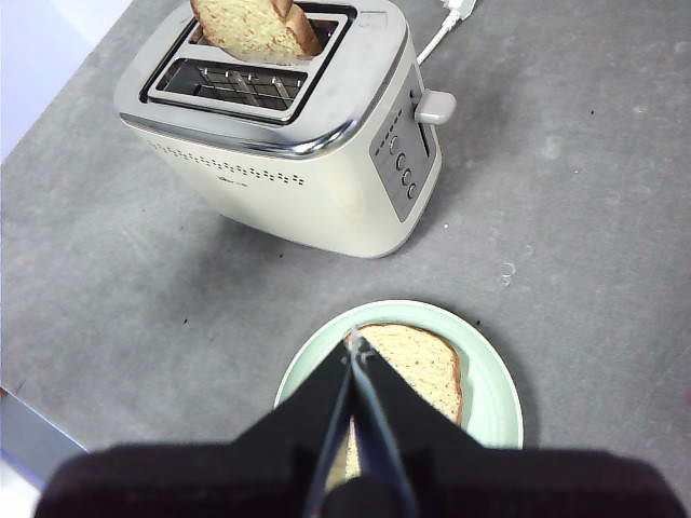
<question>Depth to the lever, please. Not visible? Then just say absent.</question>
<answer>38 cm from the camera.</answer>
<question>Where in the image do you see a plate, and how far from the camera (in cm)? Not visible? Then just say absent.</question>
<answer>(491, 400), 39 cm</answer>
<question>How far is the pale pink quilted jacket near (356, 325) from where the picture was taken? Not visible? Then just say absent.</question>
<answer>absent</answer>
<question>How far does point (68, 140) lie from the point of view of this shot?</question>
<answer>75 cm, roughly.</answer>
